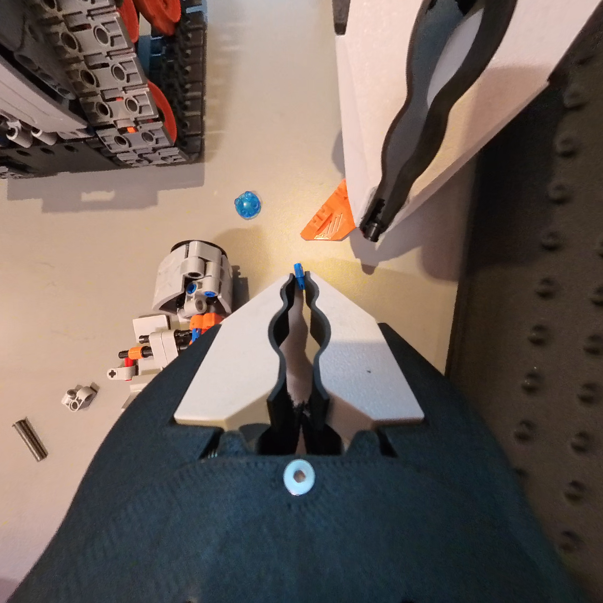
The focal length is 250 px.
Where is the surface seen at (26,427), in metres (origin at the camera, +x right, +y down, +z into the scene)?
(-0.189, 0.087, 0.174)

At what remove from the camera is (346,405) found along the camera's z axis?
6.6 cm

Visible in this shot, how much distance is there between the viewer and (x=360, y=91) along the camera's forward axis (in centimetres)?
7.9

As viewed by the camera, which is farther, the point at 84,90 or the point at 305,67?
the point at 305,67

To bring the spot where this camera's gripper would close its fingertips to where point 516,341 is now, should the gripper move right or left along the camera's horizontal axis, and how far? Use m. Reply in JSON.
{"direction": "right", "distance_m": 0.100}

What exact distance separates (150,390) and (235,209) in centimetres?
12.5

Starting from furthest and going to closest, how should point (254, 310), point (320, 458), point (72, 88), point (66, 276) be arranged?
point (66, 276)
point (72, 88)
point (254, 310)
point (320, 458)

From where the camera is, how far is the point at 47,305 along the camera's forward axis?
17.9 centimetres

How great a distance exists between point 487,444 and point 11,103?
0.688 ft

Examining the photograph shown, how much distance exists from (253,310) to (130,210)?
0.138 meters

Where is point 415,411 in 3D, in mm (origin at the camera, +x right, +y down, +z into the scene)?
(29, 28, 65)

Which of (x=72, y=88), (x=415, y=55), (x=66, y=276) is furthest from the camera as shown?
(x=66, y=276)

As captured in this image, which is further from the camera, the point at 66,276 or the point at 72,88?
the point at 66,276

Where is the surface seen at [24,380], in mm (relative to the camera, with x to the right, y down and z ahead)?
(-195, 55, 178)

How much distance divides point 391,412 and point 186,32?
0.253 metres

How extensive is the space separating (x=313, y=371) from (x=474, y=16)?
132mm

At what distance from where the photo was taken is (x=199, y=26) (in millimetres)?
168

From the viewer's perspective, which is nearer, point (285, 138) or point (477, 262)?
point (477, 262)

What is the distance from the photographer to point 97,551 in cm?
4.0

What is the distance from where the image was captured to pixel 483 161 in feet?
0.439

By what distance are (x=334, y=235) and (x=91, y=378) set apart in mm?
187

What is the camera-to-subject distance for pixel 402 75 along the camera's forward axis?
0.075m

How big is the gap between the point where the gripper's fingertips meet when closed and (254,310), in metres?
0.056

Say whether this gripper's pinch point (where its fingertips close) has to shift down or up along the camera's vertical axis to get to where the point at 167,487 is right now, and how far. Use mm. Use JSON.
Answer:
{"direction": "down", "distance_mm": 51}

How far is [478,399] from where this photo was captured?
120mm

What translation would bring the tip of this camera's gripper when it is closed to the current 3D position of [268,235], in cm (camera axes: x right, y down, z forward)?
(-2.1, -2.6, 0.8)

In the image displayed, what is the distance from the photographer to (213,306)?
0.133 metres
